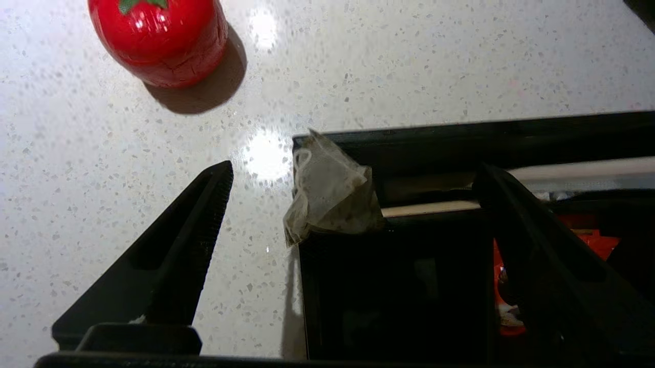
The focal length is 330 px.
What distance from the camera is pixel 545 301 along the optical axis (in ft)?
0.259

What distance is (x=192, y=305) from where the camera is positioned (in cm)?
8.6

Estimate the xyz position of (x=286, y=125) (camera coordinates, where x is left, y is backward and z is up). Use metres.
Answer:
(0.029, -0.233, 0.044)

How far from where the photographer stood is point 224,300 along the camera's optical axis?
21.6 cm

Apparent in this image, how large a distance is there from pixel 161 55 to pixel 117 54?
24 millimetres

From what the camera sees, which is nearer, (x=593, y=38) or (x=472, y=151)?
(x=472, y=151)

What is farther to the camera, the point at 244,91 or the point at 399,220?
the point at 244,91

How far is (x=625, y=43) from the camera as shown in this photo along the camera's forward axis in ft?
0.800

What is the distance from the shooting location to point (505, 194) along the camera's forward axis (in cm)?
10.0

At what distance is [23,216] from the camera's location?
0.737 feet

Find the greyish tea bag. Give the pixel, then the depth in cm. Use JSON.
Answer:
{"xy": [330, 196], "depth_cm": 11.5}

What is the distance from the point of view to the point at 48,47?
9.52 inches

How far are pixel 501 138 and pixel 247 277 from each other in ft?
0.558

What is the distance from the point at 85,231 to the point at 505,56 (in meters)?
0.323

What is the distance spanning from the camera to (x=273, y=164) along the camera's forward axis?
0.229m

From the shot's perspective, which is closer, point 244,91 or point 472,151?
point 472,151

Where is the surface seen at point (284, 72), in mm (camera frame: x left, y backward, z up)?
(32, -238, 83)

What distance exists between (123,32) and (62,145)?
108 millimetres
